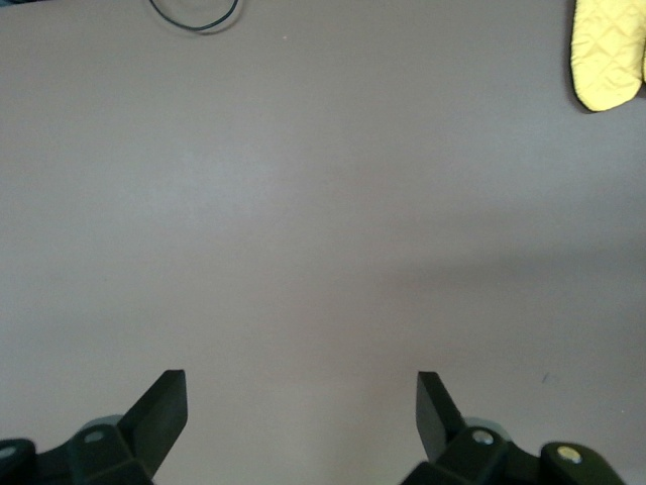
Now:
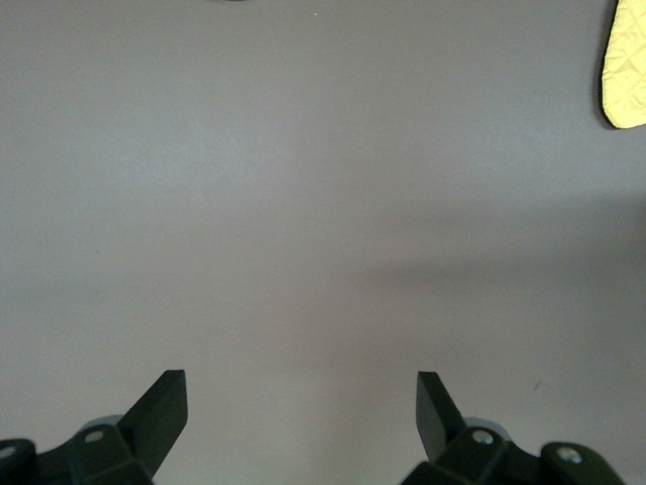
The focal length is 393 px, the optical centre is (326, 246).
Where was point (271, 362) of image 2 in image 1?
[275, 372]
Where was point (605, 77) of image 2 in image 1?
[574, 63]
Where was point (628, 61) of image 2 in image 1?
[595, 44]
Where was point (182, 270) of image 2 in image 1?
[183, 290]
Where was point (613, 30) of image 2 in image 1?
[576, 17]
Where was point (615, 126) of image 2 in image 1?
[591, 110]
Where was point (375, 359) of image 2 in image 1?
[376, 362]
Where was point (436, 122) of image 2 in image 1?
[411, 125]
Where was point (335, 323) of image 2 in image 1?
[333, 330]
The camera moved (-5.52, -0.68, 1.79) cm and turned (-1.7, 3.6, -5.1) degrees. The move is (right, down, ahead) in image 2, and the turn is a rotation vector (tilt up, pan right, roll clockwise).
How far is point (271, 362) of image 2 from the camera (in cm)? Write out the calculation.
Same point in image 1: (275, 372)
Lens distortion: small
Corrected for the turn = (275, 372) rotated by (1.7, -3.6, 5.1) degrees = (240, 354)
Parallax in x = 240 - 271 = -31 px
Pixels from centre = 240 - 326 = -86 px
Depth = (focal length · move right - pixels from centre · move ahead) / parallax = (393 · (-5.52) - (-86) · 1.79) / (-31) = (-2169.36 - (-153.94)) / (-31) = -2015.42 / (-31) = 65.0 cm
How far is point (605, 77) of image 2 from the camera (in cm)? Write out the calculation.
Same point in image 1: (574, 63)
Lens distortion: small
Corrected for the turn = (574, 63) rotated by (1.7, -3.6, 5.1) degrees = (559, 77)
Parallax in x = 559 - 605 = -46 px
Pixels from centre = 559 - 326 = 233 px
Depth = (focal length · move right - pixels from centre · move ahead) / parallax = (393 · (-5.52) - 233 · 1.79) / (-46) = (-2169.36 - 417.07) / (-46) = -2586.43 / (-46) = 56.2 cm
